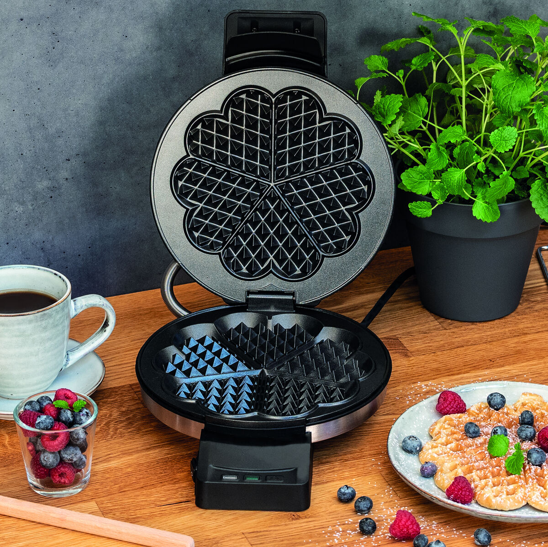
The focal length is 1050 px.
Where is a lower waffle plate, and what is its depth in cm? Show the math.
Position in the image: (263, 369)
Endpoints: (136, 367), (390, 372)
Size in pixels = √((390 − 136)² + (372 − 367)²) = 254 px
Physical size ≈ 21.3 cm
Depth = focal length × physical size ÷ size in pixels = 1050 × 21.3 ÷ 254 = 88.1 cm
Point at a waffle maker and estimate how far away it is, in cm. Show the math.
Position in the image: (270, 264)
Endpoints: (255, 506), (281, 15)
Size in pixels = √((281 − 255)² + (506 − 15)²) = 492 px
Physical size ≈ 43.0 cm
Depth = focal length × physical size ÷ size in pixels = 1050 × 43.0 ÷ 492 = 91.8 cm
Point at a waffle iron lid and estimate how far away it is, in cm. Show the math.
Position in the image: (272, 186)
Endpoints: (152, 165), (392, 206)
Size in pixels = √((392 − 152)² + (206 − 165)²) = 243 px
Physical size ≈ 21.7 cm
Depth = focal length × physical size ÷ size in pixels = 1050 × 21.7 ÷ 243 = 93.8 cm
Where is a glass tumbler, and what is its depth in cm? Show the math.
Position in the image: (57, 445)
Endpoints: (51, 391), (61, 497)
Size in pixels = √((61 − 51)² + (497 − 391)²) = 106 px
Physical size ≈ 7.8 cm
Depth = focal length × physical size ÷ size in pixels = 1050 × 7.8 ÷ 106 = 77.3 cm
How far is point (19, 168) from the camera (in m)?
0.992
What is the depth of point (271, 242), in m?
0.954
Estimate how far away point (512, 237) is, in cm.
95.3
